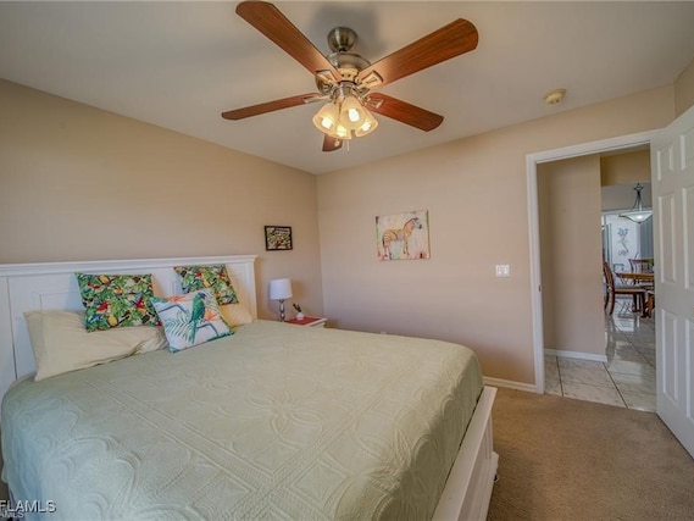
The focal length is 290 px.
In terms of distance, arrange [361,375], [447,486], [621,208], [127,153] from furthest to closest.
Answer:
[621,208]
[127,153]
[361,375]
[447,486]

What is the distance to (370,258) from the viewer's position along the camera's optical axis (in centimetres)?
348

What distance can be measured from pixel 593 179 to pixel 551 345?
6.56 feet

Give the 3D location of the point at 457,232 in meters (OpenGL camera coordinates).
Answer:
(1.13, 0.28, -2.87)

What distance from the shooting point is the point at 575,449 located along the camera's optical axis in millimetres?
1792

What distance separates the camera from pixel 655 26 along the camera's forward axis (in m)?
1.40

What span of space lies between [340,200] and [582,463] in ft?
10.4

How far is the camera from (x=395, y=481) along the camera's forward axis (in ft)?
2.58

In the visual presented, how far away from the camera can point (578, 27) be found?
4.62ft

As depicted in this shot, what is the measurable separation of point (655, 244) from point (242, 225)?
3.43 metres

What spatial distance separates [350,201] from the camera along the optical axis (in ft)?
11.8

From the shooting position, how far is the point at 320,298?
3889 millimetres

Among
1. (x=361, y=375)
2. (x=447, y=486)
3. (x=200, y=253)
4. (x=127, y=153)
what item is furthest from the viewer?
(x=200, y=253)

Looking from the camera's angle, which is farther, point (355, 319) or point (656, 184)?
point (355, 319)

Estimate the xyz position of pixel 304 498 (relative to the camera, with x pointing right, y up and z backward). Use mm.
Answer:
(-97, -563, -694)

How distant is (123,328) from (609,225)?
36.3 ft

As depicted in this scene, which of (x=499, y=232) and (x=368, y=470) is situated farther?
(x=499, y=232)

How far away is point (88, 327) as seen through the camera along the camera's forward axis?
1.76 m

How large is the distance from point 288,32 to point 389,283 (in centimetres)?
266

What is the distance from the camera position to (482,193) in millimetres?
2706

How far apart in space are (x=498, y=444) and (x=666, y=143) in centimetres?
225

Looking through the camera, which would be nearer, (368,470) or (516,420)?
(368,470)

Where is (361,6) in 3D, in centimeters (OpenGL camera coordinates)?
(7, 112, -128)
